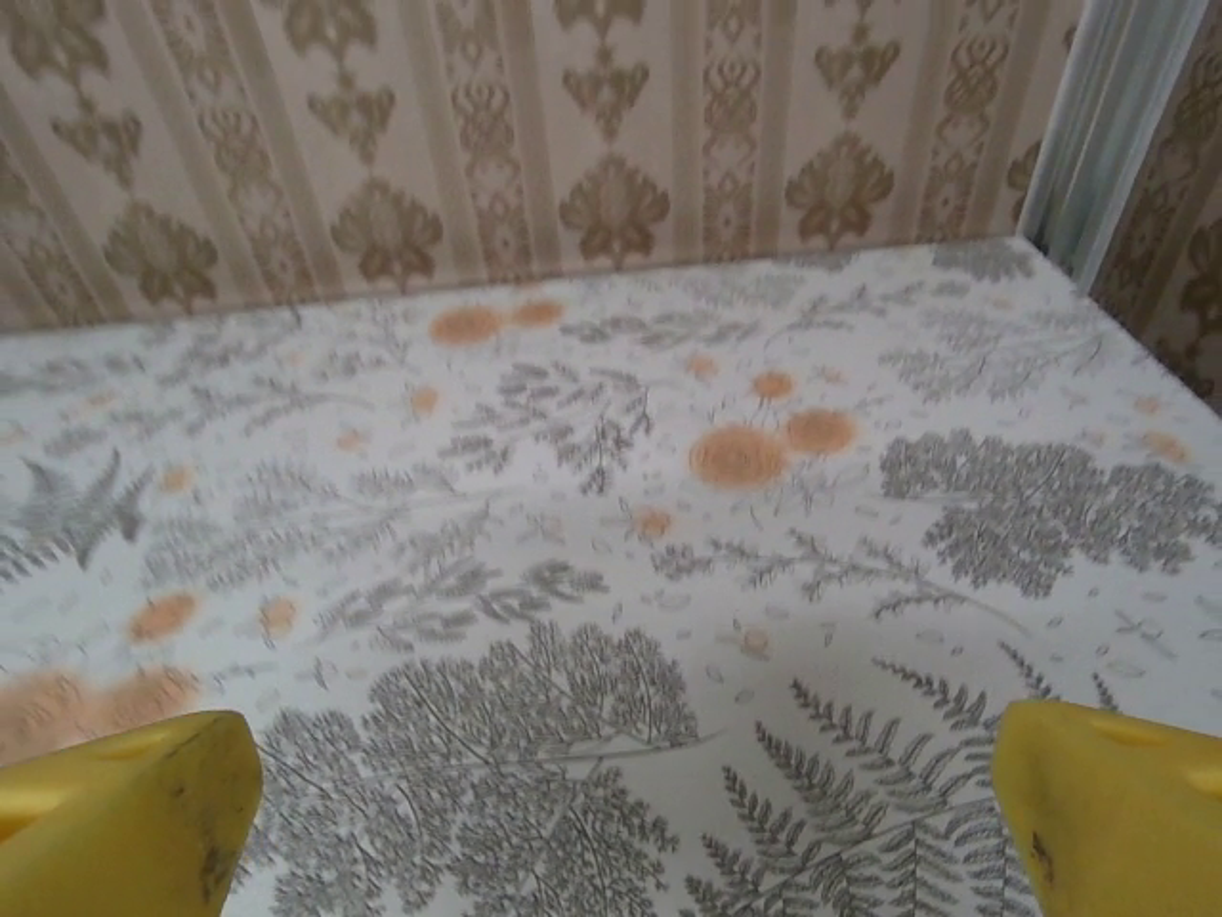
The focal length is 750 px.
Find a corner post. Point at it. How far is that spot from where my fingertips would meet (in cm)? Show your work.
Where the fingertips would meet: at (626, 742), depth: about 9.3 cm
Corner post: at (1127, 115), depth: about 41.2 cm
Ahead = object depth - fingertip depth = 41.2 - 9.3 = 31.9 cm
Right of the fingertips: about 28.5 cm
Down from the fingertips: about -22.7 cm
Distance = sqrt(ahead^2 + right^2 + down^2) = sqrt(31.9^2 + 28.5^2 + (-22.7)^2) = 48.4 cm
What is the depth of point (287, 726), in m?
0.243
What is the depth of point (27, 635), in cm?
27.7
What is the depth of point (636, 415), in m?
0.350
